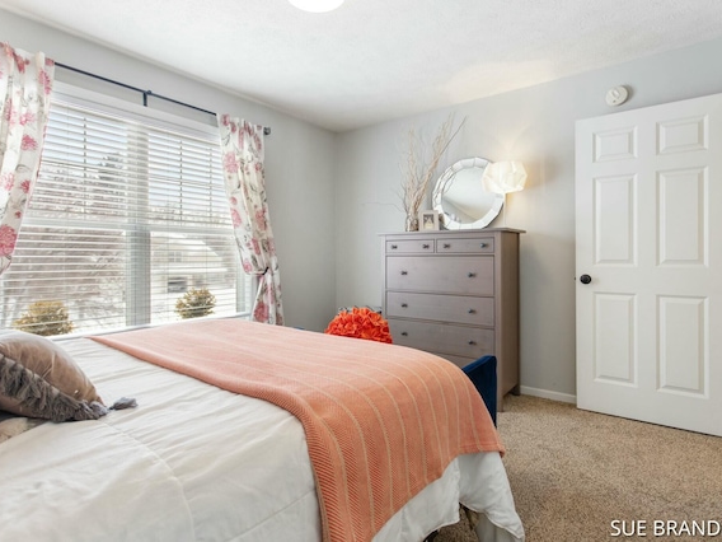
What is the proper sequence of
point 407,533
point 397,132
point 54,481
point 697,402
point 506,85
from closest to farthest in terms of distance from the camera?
point 54,481 < point 407,533 < point 697,402 < point 506,85 < point 397,132

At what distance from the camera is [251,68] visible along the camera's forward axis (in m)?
2.96

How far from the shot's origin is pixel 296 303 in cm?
403

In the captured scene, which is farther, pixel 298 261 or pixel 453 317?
pixel 298 261

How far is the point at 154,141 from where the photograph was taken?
295 cm

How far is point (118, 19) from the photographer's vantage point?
2.36 m

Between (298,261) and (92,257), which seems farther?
(298,261)

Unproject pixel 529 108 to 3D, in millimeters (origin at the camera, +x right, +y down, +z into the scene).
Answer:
(1341, -1291, 3298)

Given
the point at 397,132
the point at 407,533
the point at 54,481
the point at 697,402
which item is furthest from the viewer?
the point at 397,132

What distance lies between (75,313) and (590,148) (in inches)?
142

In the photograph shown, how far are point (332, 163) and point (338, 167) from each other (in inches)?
3.2

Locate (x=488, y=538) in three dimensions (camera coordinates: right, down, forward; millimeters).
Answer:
(455, 954, 1475)

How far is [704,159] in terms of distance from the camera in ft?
8.32

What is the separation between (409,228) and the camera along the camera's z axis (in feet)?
11.9

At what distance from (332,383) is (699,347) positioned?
102 inches

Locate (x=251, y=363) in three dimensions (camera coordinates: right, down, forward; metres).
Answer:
(-0.38, 0.32, 1.42)

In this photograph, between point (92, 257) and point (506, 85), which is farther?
point (506, 85)

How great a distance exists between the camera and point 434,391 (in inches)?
52.8

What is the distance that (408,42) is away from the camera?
262 cm

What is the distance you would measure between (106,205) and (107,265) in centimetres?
39

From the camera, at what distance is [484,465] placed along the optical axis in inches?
56.8

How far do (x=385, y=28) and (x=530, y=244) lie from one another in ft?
6.31

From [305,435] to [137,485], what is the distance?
1.15ft
